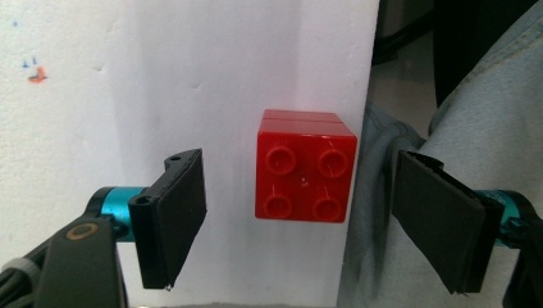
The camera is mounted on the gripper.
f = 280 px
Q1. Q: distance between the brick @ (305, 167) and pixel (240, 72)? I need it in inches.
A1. 2.2

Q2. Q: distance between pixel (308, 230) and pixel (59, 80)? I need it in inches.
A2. 5.4

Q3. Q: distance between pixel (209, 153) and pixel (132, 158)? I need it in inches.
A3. 1.5

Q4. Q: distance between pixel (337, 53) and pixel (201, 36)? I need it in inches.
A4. 2.3

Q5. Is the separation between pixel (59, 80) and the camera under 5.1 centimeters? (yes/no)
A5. No

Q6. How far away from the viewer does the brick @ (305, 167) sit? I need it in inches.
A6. 3.6

